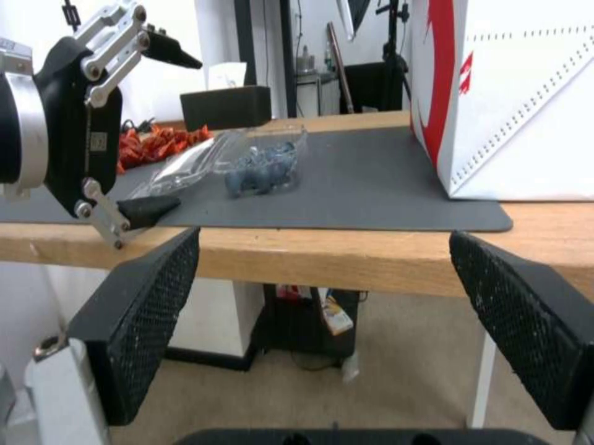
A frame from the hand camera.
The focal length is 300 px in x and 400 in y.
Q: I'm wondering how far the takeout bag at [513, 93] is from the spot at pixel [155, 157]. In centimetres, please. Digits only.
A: 51
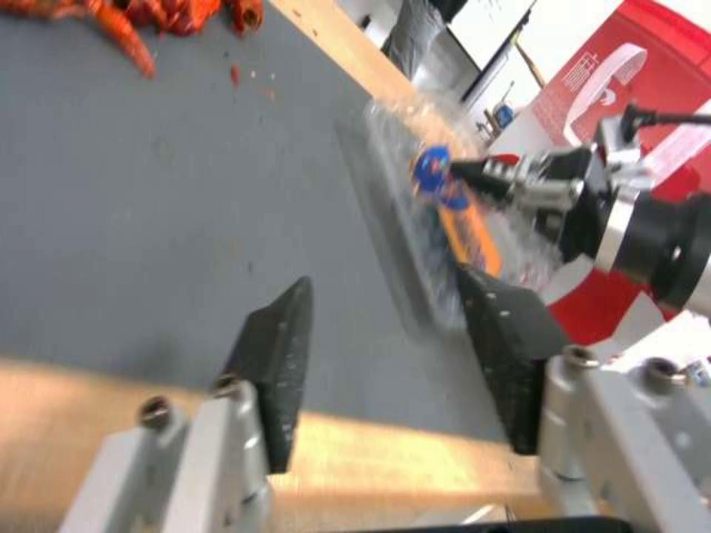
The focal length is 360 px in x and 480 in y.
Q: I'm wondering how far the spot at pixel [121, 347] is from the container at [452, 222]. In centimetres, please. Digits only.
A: 28
